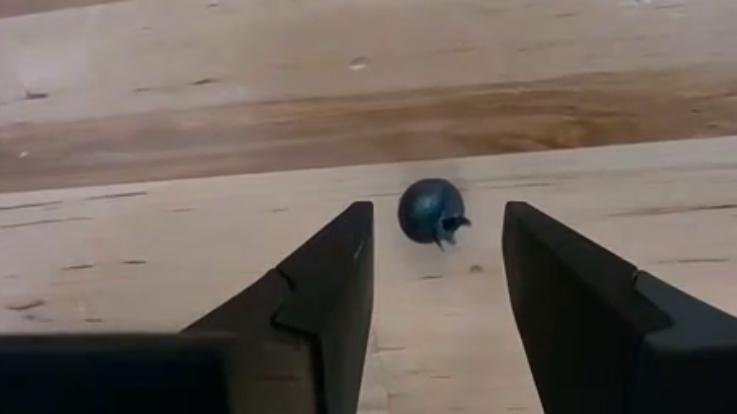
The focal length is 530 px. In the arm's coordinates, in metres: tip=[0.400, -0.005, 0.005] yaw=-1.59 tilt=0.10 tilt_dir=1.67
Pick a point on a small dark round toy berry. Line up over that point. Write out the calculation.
Small dark round toy berry: pixel (431, 213)
Spot straight below the gripper: (449, 210)
Gap right in the image ≈ -0.004 m
Gap up in the image ≈ 0.000 m
Image right, in the arm's axes = (cos(yaw), sin(yaw)) = (cos(-1.59), sin(-1.59)) = (-0.019, -1.000)
Image up, in the arm's axes = (-sin(yaw), cos(yaw)) = (1.000, -0.019)
Move = gap right * image right + gap up * image up = -0.004 * (-0.019, -1.000) + 0.000 * (1.000, -0.019) = (0.000, 0.004) m
Target = tip + move = (0.400, -0.005) + (0.000, 0.004) = (0.400, -0.001) m
Distance to move = sqrt(0.000^2 + 0.004^2) = 0.004 m
Lined up already (within 0.02 m)? 0.004 < 0.02, so yes
